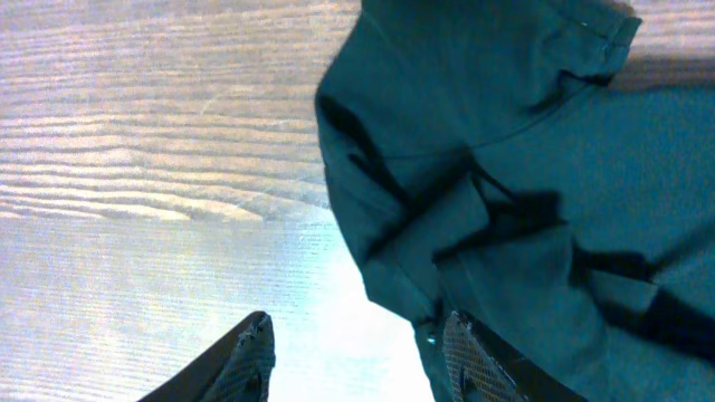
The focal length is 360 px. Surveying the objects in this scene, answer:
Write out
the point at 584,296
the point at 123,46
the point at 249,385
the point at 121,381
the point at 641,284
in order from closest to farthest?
the point at 249,385, the point at 584,296, the point at 641,284, the point at 123,46, the point at 121,381

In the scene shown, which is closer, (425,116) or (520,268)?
(520,268)

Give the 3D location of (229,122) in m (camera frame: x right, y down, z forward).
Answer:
(-0.091, -0.055, 0.252)

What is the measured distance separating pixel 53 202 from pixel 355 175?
25.4cm

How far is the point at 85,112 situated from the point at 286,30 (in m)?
0.169

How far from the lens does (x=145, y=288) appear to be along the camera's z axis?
0.971 feet

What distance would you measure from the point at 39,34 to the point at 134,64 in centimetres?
7.8

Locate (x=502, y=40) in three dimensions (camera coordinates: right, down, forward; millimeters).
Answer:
(82, -93, 208)

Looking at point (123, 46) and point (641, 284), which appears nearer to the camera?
point (641, 284)

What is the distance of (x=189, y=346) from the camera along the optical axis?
0.302 m

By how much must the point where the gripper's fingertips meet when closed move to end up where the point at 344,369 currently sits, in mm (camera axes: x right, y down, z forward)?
(-11, 97, 186)

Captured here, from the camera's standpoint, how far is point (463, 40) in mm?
212

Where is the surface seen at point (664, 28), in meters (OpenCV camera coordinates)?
(0.168, -0.095, 0.198)

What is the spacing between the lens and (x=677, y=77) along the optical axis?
0.202 metres

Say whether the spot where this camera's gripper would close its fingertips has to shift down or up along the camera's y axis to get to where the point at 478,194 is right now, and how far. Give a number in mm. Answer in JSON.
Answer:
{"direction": "up", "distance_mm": 38}

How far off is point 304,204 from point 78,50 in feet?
0.651

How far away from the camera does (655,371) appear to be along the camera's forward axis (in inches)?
7.85

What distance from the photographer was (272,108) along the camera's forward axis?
245 mm

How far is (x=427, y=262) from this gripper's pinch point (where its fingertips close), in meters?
0.135

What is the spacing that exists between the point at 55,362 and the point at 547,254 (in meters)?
0.425

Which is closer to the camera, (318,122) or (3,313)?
(318,122)

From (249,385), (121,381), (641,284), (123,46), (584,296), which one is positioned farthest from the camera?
(121,381)

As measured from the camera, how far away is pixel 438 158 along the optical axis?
232 mm

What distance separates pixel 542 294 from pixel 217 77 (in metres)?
0.244

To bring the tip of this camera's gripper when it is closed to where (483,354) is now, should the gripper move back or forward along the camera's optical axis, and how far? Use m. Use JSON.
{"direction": "back", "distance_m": 0.026}

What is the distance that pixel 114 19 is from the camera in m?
0.250

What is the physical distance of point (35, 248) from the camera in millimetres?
306
